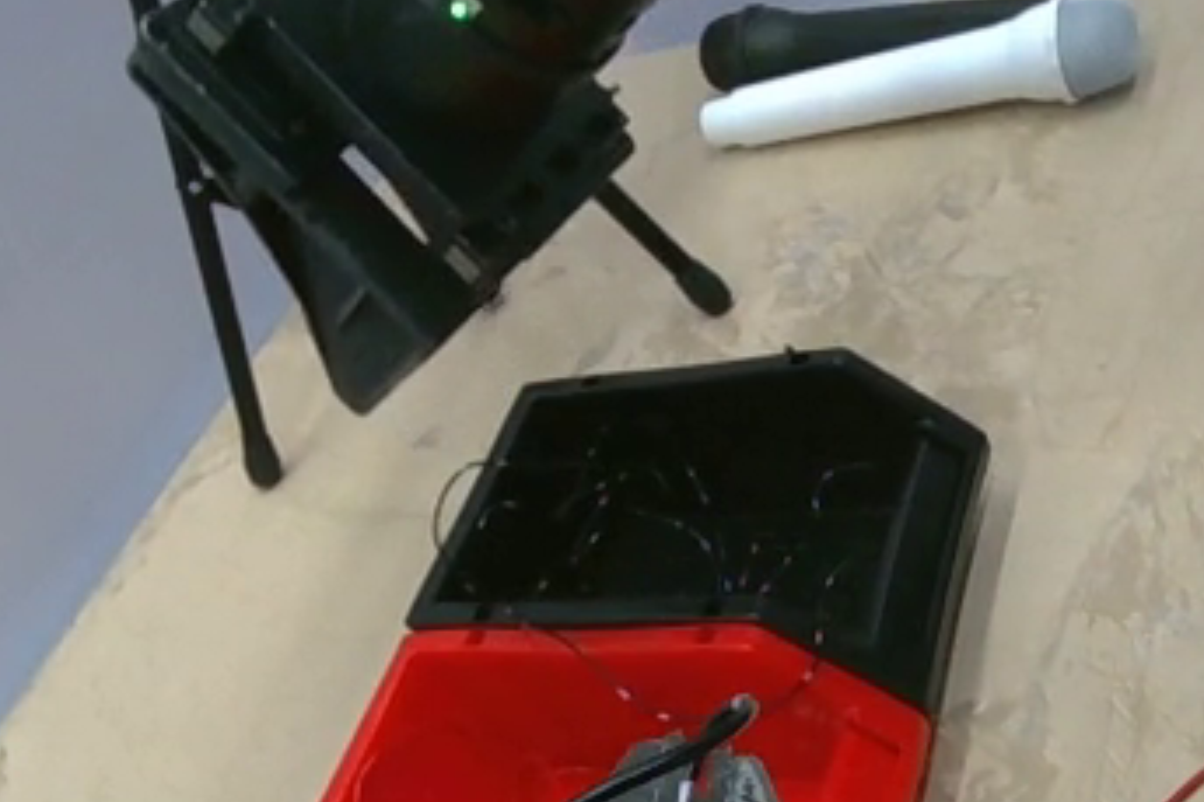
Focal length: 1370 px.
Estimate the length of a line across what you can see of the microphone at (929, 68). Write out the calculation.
Physical size ≈ 23.0 cm
Opposite edges: (711, 99), (1138, 39)
Apparent size = √((1138 − 711)² + (99 − 39)²) = 431 px
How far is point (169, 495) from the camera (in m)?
0.752
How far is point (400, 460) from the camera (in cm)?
68.5
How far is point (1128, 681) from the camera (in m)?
0.447
